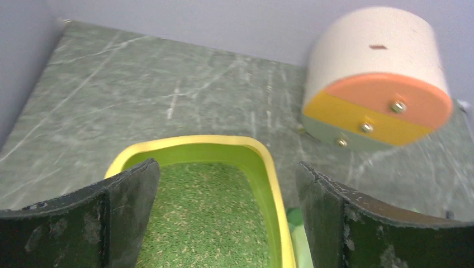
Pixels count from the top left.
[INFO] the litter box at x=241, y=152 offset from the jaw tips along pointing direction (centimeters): 16
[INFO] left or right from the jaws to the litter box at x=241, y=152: right
